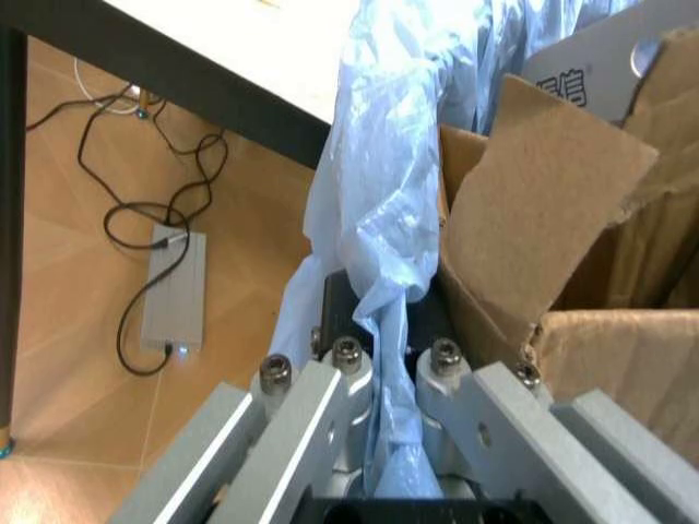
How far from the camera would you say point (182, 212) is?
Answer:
42.0 inches
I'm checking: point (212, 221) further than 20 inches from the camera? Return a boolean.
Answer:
True
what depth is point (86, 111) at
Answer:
41.4 inches
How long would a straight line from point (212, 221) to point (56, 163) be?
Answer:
16.2 inches
